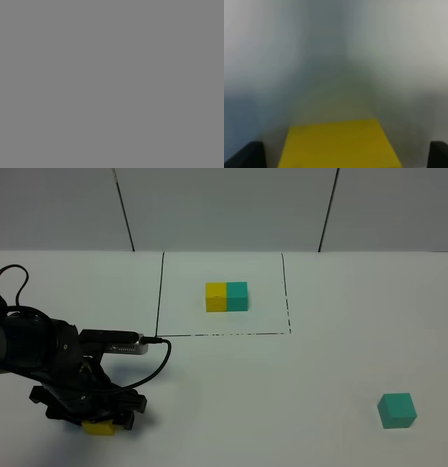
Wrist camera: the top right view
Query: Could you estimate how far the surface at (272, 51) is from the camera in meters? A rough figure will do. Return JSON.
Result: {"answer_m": 0.13}
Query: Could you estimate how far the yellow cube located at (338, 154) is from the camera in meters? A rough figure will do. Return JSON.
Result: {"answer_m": 0.11}
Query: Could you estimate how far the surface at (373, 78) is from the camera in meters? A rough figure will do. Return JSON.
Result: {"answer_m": 0.13}
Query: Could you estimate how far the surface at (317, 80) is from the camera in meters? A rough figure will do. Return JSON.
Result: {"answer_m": 0.13}
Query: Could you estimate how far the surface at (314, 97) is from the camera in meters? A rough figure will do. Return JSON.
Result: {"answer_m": 0.13}
